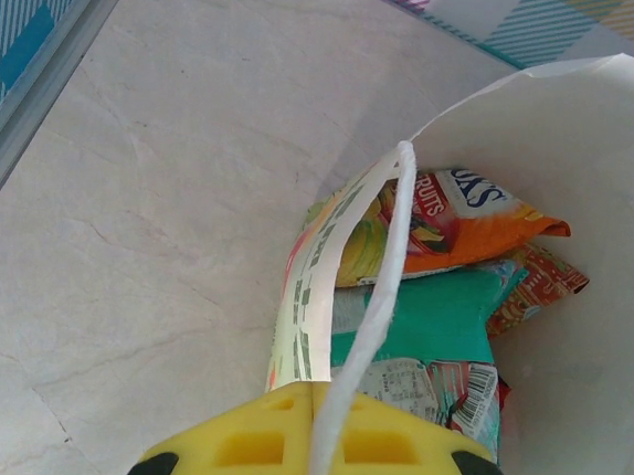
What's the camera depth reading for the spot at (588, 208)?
25.6 centimeters

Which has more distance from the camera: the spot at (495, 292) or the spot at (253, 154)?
The spot at (253, 154)

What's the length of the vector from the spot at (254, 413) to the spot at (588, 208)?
25.3 centimeters

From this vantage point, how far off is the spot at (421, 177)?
26.6 centimeters

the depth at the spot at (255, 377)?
36.0 centimeters

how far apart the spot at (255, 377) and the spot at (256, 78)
28.8 centimeters

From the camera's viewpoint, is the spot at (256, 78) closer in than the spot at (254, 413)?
No

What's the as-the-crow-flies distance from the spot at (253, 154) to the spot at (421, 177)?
19.7 centimeters

